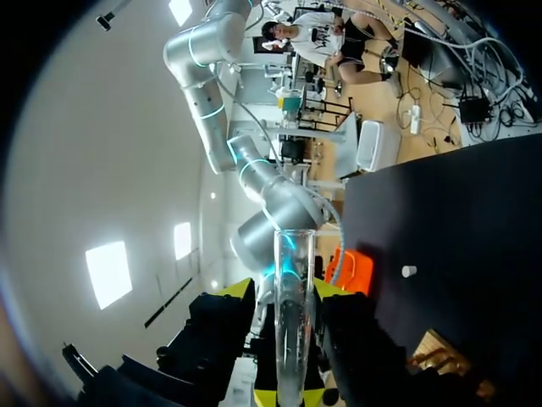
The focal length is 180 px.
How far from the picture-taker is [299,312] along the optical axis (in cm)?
9.9

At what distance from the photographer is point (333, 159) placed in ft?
9.870

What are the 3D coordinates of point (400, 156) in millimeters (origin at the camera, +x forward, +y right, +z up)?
(1214, 1018, 470)

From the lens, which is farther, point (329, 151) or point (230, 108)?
point (230, 108)

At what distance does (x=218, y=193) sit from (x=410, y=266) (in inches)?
198.96

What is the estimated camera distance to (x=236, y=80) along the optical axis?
505.6 cm

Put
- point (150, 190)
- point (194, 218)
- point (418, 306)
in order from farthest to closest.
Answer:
point (194, 218), point (150, 190), point (418, 306)

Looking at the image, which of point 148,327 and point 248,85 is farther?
point 248,85

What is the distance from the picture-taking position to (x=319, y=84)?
2681 mm

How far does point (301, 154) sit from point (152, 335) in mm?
4355

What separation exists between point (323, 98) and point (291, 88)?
782mm

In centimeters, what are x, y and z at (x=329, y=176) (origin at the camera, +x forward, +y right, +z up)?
(319.1, 92.0, 65.4)

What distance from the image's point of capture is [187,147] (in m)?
2.903

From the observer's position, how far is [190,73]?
0.968ft

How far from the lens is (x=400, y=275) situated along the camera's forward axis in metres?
0.305

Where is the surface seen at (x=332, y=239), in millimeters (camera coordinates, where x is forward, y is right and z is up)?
(2922, 882, -459)

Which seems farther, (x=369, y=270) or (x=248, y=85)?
(x=248, y=85)

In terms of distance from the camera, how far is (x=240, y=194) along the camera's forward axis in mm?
5343

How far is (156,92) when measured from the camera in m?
1.587

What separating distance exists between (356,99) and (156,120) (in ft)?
9.046

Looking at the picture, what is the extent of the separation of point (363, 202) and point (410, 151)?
1.049 meters

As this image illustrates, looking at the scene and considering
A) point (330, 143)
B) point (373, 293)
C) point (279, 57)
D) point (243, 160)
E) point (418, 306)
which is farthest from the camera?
point (279, 57)

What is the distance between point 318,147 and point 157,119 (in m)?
3.426
